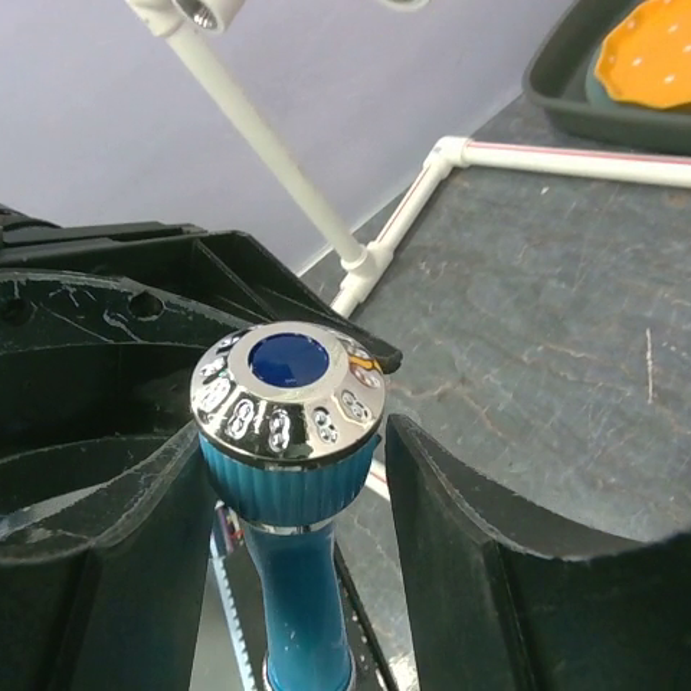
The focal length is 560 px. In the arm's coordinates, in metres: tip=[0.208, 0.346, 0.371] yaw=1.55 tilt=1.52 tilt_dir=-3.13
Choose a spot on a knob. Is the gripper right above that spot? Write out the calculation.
Knob: at (290, 395)
Going straight down, the gripper lands at: (303, 425)
Error right in the picture: about 0.015 m (measured parallel to the ground, though from here the point appears left of the landing spot)
Error up in the picture: about -0.012 m (measured parallel to the ground, though from here the point appears above the landing spot)
Picture right, in the arm's axes = (cos(yaw), sin(yaw)) = (cos(1.55), sin(1.55)) = (0.021, 1.000)
Picture up, in the arm's axes = (-sin(yaw), cos(yaw)) = (-1.000, 0.021)
Move = error right * picture right + error up * picture up = 0.015 * (0.021, 1.000) + (-0.012) * (-1.000, 0.021) = (0.012, 0.015) m
Target = tip + move = (0.208, 0.346) + (0.012, 0.015) = (0.220, 0.361) m
Length of the move = sqrt(0.012^2 + 0.015^2) = 0.019 m
Lined up (within 0.02 m)? 0.019 < 0.02, so yes
